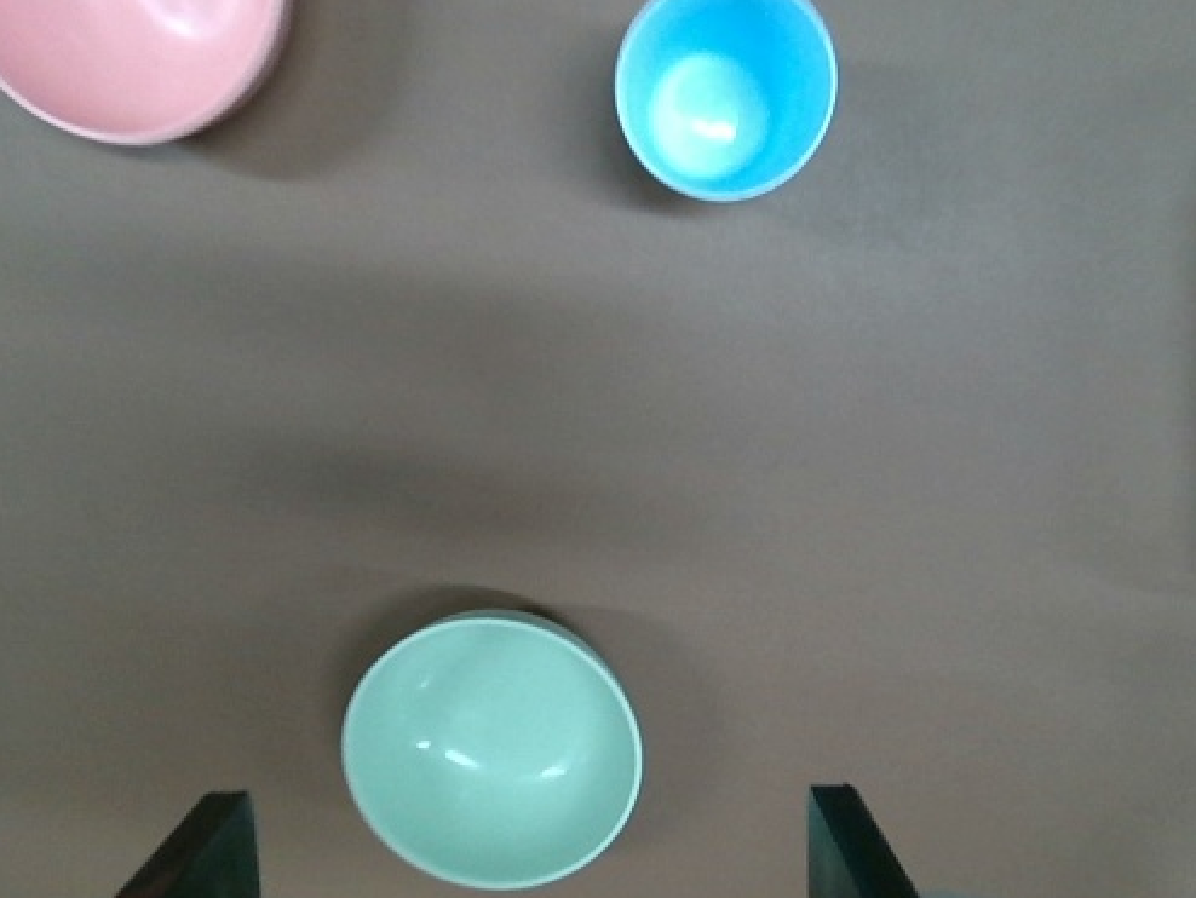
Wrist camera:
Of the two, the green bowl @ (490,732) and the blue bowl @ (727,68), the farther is the green bowl.
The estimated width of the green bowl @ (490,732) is 0.131m.
